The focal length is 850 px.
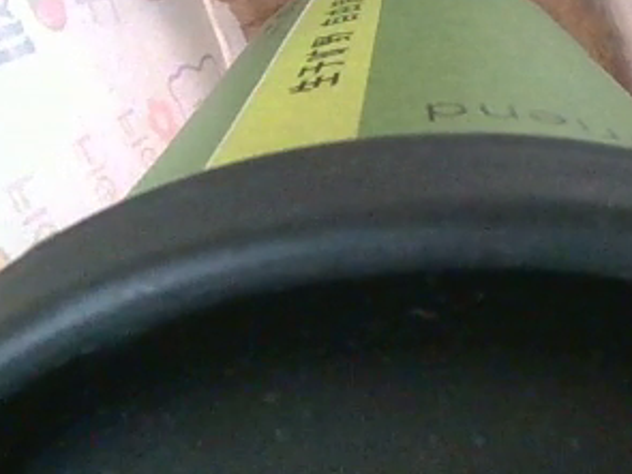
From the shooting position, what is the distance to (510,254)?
1.86 inches

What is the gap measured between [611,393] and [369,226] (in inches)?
0.71

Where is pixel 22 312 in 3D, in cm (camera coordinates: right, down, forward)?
(-1.8, 0.5, 5.4)

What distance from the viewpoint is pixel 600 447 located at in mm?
47

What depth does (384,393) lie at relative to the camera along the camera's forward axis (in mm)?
50

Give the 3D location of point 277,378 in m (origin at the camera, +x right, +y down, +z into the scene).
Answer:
(-0.002, 0.009, 0.053)

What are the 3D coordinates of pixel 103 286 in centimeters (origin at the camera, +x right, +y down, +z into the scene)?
(-1.2, 0.3, 5.2)

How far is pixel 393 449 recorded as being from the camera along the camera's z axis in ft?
0.155

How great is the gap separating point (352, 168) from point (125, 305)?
1.6 centimetres

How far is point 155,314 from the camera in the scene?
52 mm

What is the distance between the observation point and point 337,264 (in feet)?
0.161

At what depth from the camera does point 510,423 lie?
4.7 centimetres

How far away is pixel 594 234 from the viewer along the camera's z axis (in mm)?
47

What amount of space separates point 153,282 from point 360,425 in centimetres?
1.5

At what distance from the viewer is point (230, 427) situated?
0.052 metres
